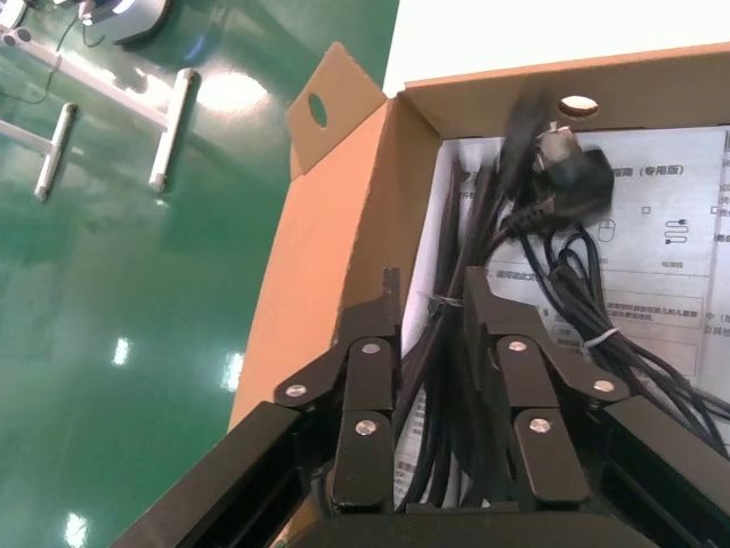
Query: Given 50cm, is the plug @ (573, 171) nearer the camera than that?
Result: Yes
Query: How far does the camera sit from the printed sheet @ (714, 230)?
Result: 20.8cm
Query: The spot at pixel (212, 279) is how far from the camera?
Result: 168.9cm
